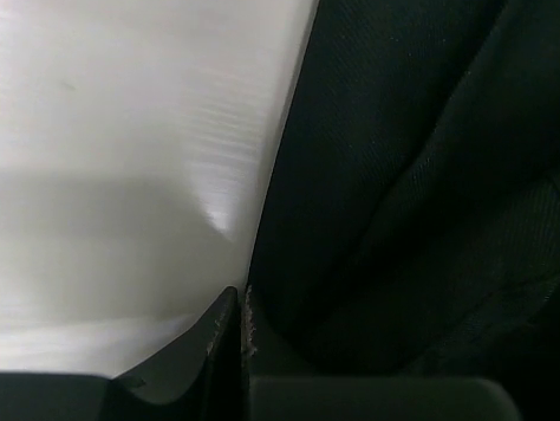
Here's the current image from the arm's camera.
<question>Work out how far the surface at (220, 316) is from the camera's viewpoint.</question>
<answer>About 11.3 cm.</answer>
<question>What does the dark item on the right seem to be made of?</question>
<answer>It seems to be made of woven or knitted fabric.</answer>
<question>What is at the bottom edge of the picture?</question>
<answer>Dark gripper fingers</answer>
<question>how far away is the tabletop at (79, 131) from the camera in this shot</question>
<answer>About 10.8 cm.</answer>
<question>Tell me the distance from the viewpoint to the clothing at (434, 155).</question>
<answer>About 13.7 cm.</answer>
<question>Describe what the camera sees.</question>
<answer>A dark, nearly black piece of fabric with soft folds covers the right side of the view, next to a smooth, pale surface on the left. Light reflects off the pale surface, and dark gripper fingers show along the bottom edge.</answer>
